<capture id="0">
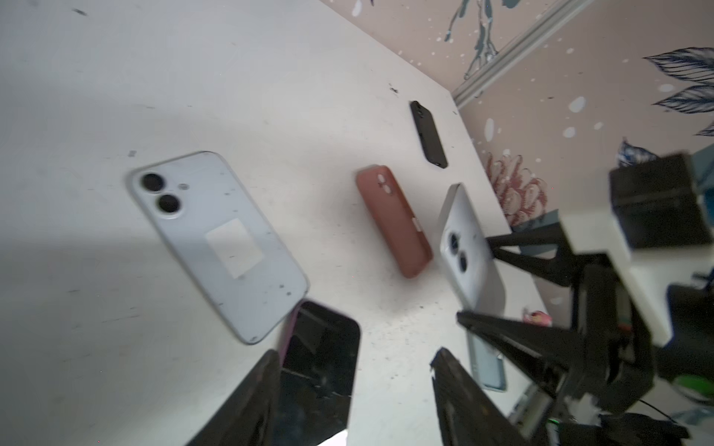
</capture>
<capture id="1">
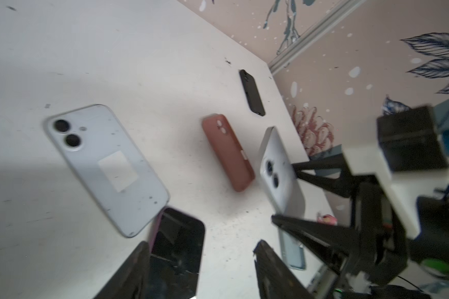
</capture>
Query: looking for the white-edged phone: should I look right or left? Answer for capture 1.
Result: left
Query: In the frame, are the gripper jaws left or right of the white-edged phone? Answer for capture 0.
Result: right
